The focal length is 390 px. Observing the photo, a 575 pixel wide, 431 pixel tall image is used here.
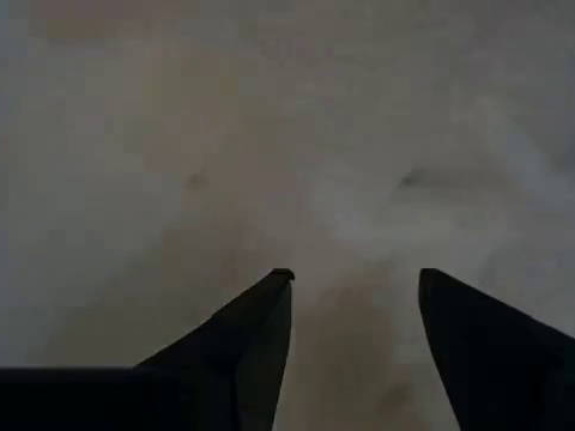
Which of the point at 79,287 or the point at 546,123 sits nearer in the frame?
the point at 79,287

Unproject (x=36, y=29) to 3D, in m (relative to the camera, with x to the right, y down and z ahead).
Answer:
(-0.081, -0.060, 0.131)

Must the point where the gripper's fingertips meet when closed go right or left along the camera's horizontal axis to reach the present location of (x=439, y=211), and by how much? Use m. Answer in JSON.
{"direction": "right", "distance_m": 0.038}

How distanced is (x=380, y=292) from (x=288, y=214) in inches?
1.66

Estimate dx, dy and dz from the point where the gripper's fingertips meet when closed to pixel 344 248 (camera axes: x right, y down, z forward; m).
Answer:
(0.001, -0.008, 0.026)

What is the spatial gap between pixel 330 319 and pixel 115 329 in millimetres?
67

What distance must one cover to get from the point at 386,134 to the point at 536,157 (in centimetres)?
6.6

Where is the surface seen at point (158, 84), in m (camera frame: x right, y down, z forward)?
(-0.043, -0.044, 0.133)

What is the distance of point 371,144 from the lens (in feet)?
0.47

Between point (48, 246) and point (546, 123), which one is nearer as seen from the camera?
point (48, 246)

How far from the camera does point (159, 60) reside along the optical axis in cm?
13.4

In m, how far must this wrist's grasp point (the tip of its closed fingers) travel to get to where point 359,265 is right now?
0.03

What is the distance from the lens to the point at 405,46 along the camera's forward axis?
5.91 inches

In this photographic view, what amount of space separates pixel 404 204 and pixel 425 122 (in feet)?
0.11

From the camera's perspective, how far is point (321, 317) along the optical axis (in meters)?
0.13

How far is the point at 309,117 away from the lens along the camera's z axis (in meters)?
0.14

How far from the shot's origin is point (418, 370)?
0.430ft

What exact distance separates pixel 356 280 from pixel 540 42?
5.29 inches

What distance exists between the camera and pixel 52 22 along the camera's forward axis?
0.13 meters

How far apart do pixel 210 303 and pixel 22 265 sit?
0.182 feet

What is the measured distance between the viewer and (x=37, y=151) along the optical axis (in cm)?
12.5

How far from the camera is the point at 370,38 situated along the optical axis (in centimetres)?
14.8

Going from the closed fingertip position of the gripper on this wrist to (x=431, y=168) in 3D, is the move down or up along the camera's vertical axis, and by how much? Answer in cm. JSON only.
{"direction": "up", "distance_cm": 3.8}

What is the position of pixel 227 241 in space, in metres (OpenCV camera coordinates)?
(-0.020, 0.008, 0.130)
